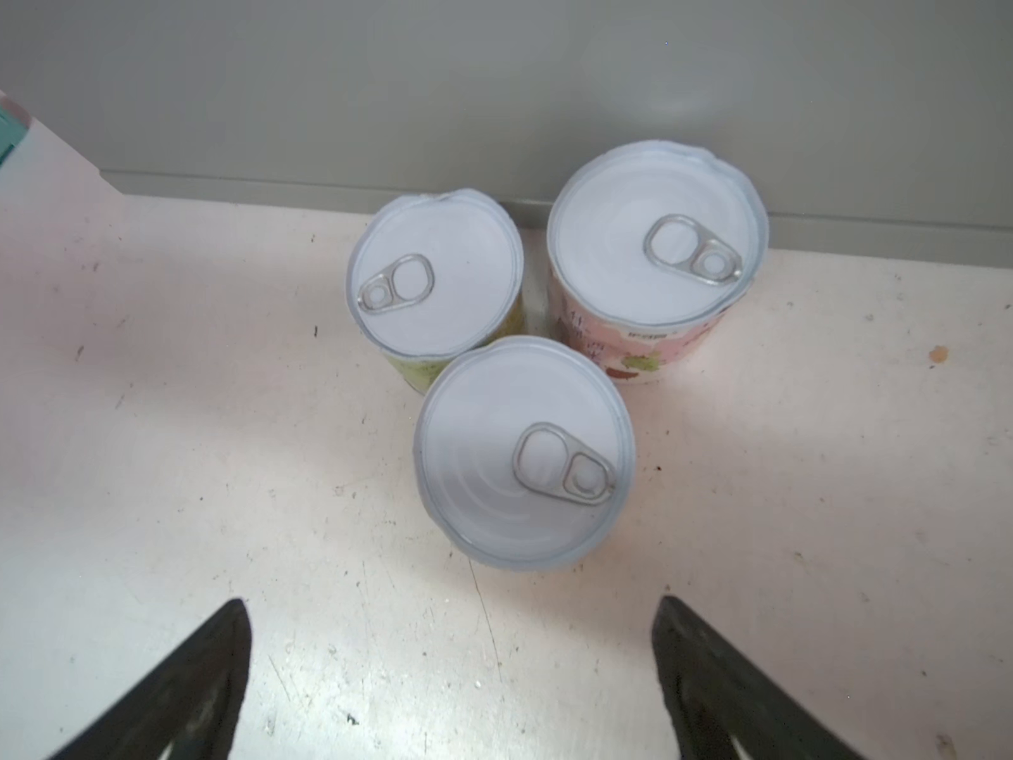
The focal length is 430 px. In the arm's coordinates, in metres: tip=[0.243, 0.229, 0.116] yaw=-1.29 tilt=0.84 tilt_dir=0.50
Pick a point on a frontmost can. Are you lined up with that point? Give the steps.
Frontmost can: at (522, 454)
Where the gripper would land if it went straight down: (496, 582)
Error right in the picture ≈ 0.017 m
Error up in the picture ≈ 0.042 m
Picture right, in the arm's axes = (cos(yaw), sin(yaw)) = (cos(-1.29), sin(-1.29)) = (0.277, -0.961)
Picture up, in the arm's axes = (-sin(yaw), cos(yaw)) = (0.961, 0.277)
Move = error right × picture right + error up × picture up = 0.017 × (0.277, -0.961) + 0.042 × (0.961, 0.277) = (0.045, -0.005) m
New position = tip + move = (0.243, 0.229) + (0.045, -0.005) = (0.288, 0.224) m
Distance to move = √(0.045² + (-0.005)²) = 0.045 m
Lined up (within 0.02 m)? 0.045 ≥ 0.02, so no
